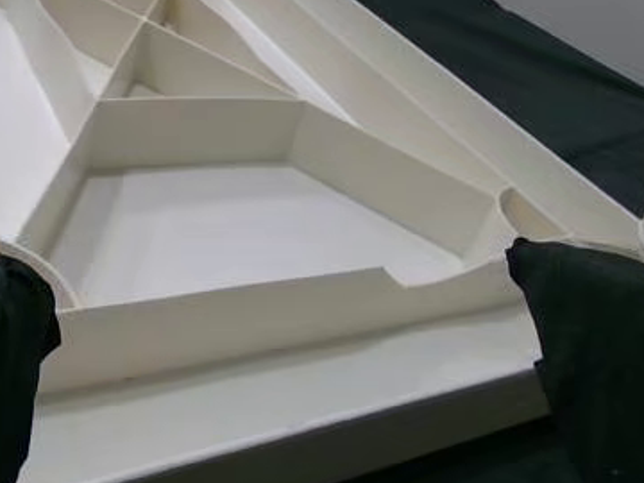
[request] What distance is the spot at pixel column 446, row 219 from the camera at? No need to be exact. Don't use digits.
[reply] Thirty-two centimetres
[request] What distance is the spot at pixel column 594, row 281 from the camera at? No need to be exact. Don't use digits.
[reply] Nine centimetres
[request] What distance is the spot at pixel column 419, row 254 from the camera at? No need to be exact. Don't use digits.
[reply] Thirty-one centimetres
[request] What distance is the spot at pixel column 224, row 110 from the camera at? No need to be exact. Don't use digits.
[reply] Thirty centimetres
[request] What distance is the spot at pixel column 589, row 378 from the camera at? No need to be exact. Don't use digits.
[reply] Nine centimetres
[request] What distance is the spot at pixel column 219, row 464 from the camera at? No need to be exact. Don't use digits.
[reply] Seventeen centimetres
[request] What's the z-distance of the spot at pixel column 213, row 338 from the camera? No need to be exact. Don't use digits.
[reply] Twenty-one centimetres
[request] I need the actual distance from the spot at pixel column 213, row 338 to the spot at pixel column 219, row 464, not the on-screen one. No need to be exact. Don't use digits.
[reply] Five centimetres
